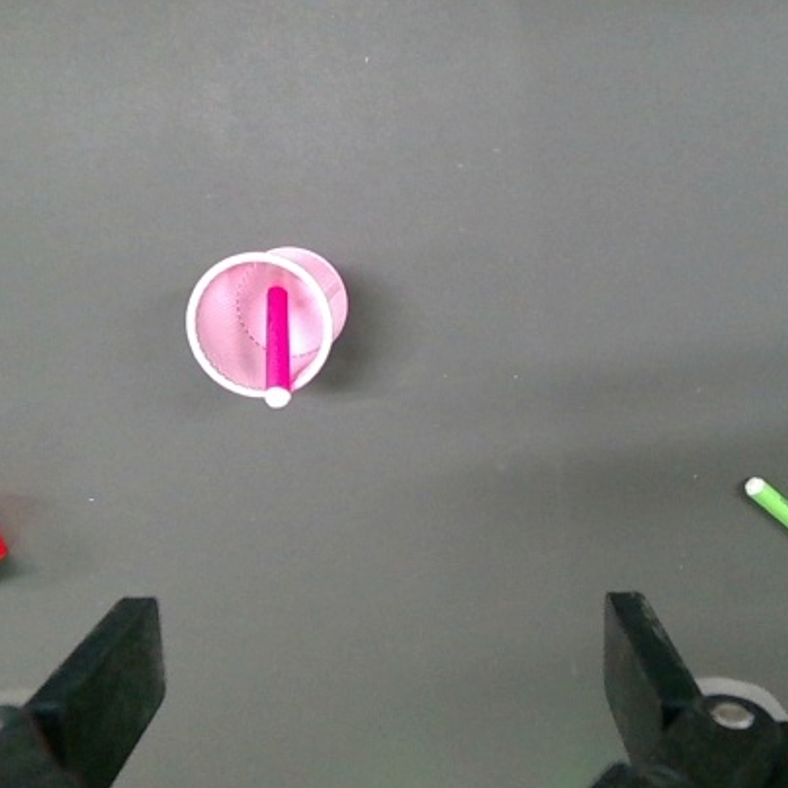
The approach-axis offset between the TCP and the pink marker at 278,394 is 293 millimeters.
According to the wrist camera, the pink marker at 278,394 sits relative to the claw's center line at 15 millimeters up.
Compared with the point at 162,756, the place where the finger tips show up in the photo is higher.
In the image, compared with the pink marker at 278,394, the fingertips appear lower.
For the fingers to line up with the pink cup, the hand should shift 132 millimeters to the left.
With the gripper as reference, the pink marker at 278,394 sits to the left.
